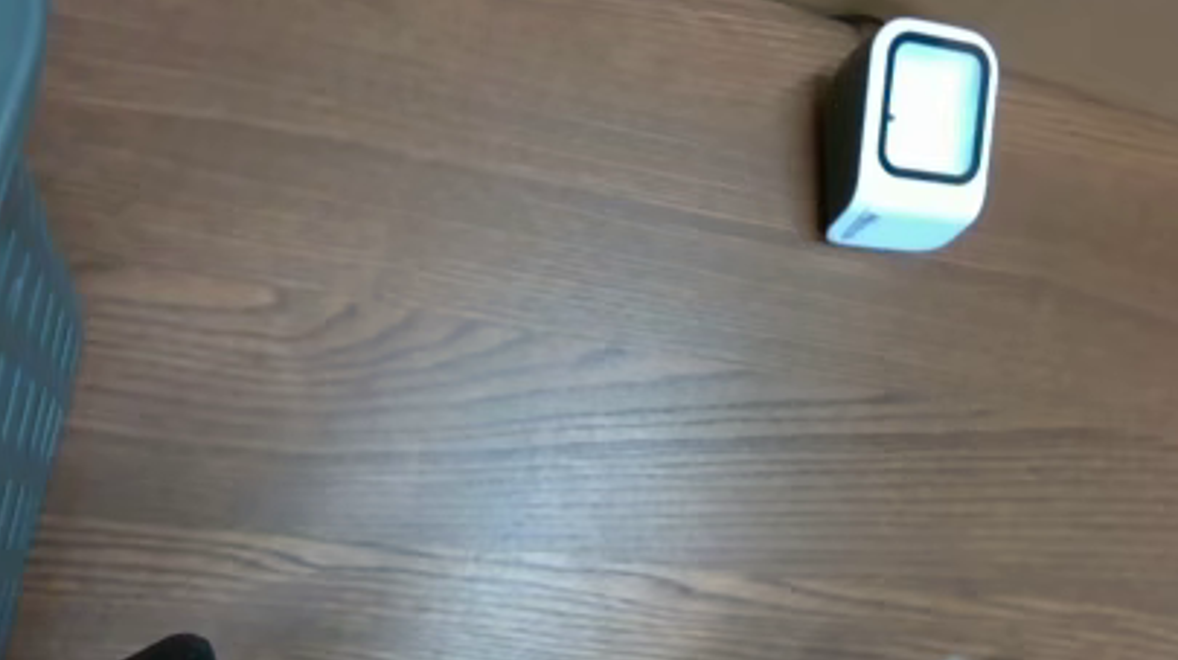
breadth of the white barcode scanner - 4.0 inches
